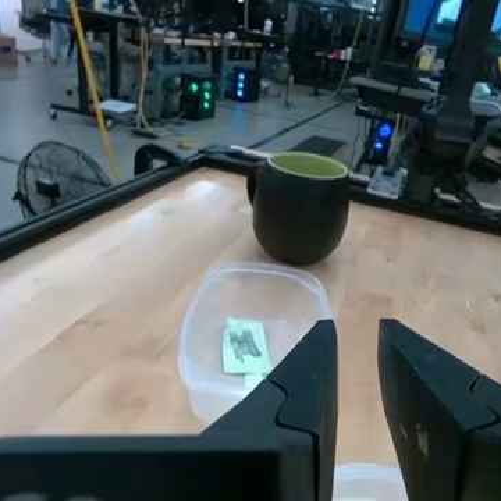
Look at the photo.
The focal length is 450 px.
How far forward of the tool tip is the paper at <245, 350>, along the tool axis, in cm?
20.6 centimeters
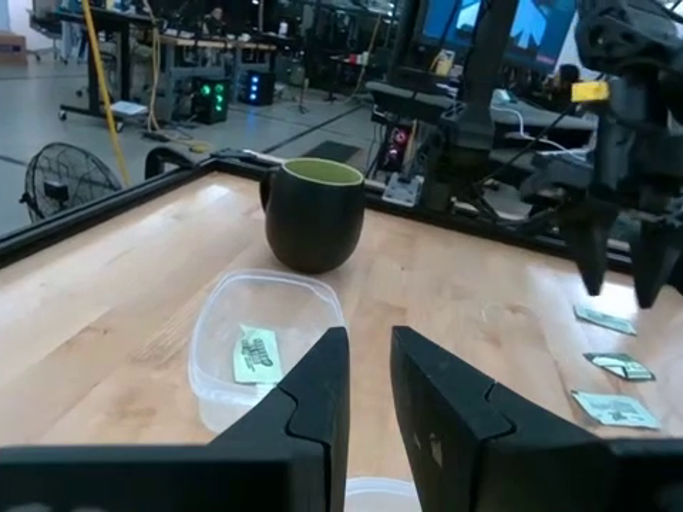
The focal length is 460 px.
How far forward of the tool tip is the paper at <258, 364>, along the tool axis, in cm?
19.8 centimeters
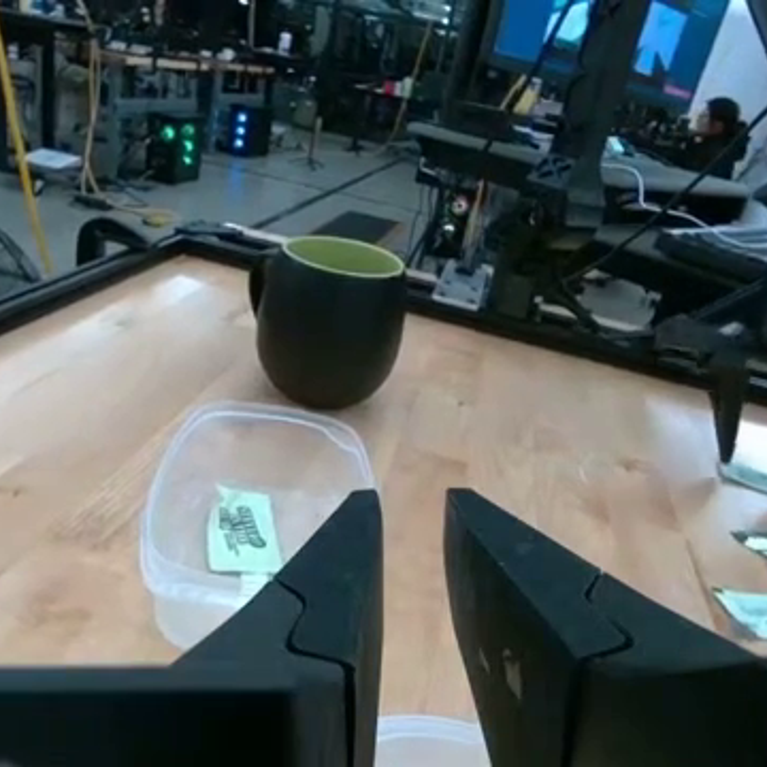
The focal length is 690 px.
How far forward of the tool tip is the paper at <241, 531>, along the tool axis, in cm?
20.8 centimeters
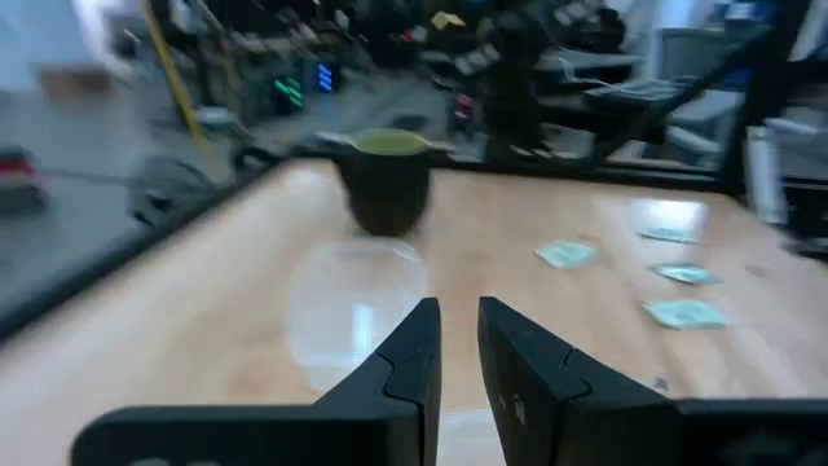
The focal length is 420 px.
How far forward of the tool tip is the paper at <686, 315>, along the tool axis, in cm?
22.7 centimeters
